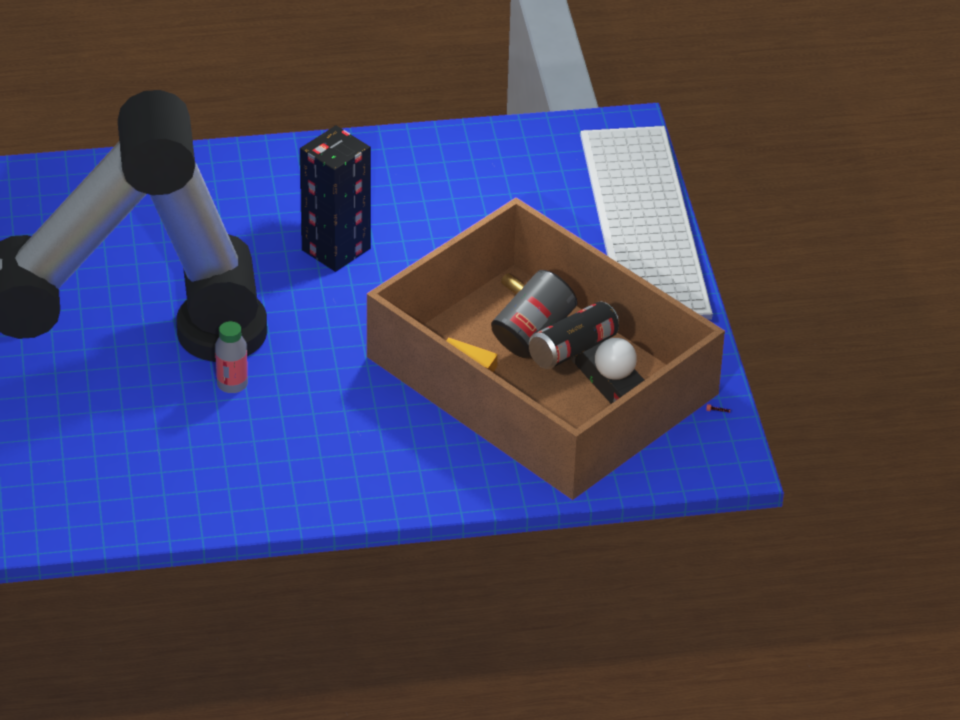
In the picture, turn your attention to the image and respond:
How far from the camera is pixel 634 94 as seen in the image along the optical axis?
21.249 ft

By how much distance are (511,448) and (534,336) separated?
156 mm

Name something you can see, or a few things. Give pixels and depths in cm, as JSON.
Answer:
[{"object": "can", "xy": [574, 335], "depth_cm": 436.9}, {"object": "box", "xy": [335, 198], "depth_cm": 455.9}]

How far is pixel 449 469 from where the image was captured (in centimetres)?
435.8

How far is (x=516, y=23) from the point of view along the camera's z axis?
242.01 inches

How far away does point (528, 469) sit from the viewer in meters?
4.361

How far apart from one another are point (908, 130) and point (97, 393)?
8.055 feet

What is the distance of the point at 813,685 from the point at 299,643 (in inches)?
33.92

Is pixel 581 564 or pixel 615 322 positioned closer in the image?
pixel 615 322

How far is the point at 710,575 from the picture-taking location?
5.492m

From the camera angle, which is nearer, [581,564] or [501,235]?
[501,235]

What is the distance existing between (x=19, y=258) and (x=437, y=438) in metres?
0.622

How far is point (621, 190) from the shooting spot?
15.676ft

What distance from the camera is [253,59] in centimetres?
653.5

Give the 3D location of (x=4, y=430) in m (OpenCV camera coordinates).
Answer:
(-0.655, 0.097, 4.395)

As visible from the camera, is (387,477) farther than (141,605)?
No

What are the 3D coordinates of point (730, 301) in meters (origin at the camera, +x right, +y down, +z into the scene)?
(0.472, -0.110, 6.017)

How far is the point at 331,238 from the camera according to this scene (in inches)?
181.68
